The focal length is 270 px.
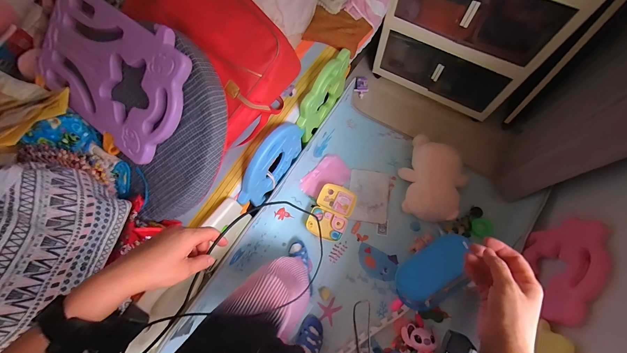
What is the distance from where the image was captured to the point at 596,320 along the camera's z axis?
698mm

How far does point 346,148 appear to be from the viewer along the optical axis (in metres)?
1.588

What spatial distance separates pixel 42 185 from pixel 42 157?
27.9 centimetres

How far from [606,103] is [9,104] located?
1.923 metres

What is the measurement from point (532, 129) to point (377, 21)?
89.6 cm

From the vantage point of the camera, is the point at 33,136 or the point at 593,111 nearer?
the point at 33,136

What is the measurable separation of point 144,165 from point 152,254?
58.6 centimetres

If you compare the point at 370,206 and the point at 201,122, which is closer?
the point at 201,122

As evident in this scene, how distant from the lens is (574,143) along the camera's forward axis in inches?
39.85

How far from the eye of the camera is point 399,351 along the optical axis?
3.862ft

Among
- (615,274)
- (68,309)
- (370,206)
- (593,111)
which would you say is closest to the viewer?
(68,309)

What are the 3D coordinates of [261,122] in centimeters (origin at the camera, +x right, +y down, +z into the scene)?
(-18.1, -18.5, 91.7)

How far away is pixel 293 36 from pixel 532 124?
120.1 cm

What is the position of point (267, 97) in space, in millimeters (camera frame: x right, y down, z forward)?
(-149, -259, 867)

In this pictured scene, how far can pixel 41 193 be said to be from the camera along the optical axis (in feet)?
1.945

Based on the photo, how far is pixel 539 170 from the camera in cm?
117.7

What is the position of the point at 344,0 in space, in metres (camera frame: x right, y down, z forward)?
(0.136, -0.773, 1.169)

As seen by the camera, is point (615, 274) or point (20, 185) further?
point (615, 274)

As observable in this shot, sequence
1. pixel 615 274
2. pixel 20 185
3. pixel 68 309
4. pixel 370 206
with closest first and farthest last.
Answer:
pixel 68 309 < pixel 20 185 < pixel 615 274 < pixel 370 206

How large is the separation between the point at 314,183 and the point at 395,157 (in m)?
0.501

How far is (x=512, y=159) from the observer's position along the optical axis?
1.353 m

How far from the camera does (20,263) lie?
0.515 m

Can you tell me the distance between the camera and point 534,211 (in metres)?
1.169
